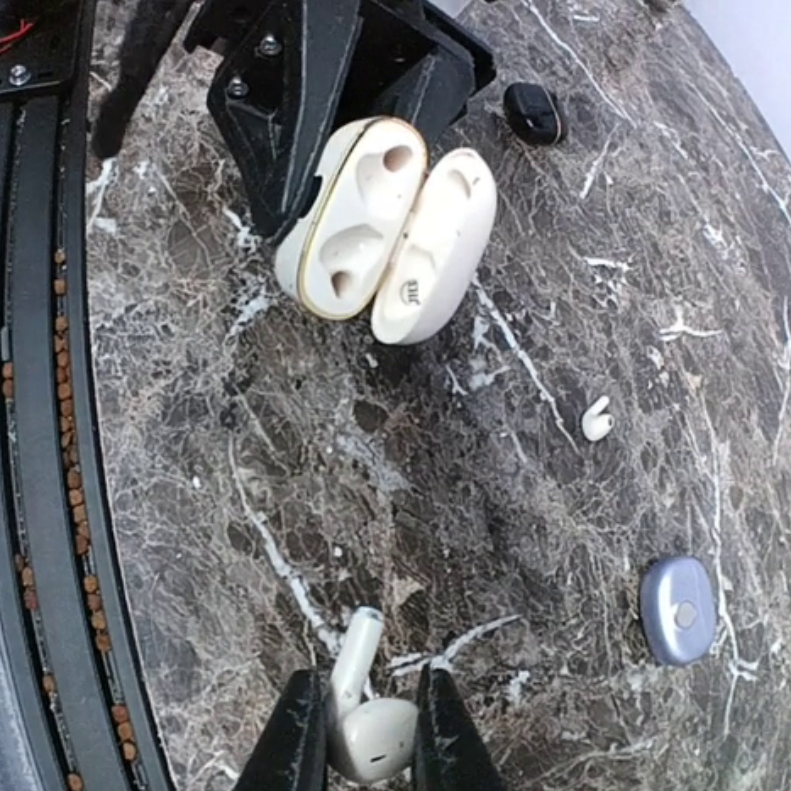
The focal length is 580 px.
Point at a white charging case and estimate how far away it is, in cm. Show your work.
Location: (336, 254)
Edge pixels: (317, 197), (398, 236)
Span in the image = √((398 - 317)² + (236 - 197)²) = 90 px
Physical span ≈ 2.2 cm
Distance = focal length · physical span / span in the image = 580 · 2.2 / 90 = 14.2 cm
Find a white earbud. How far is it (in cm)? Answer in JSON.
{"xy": [370, 742], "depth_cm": 7.3}
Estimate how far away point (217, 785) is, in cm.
21.2
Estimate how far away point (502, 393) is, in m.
0.306
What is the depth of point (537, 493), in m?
0.294
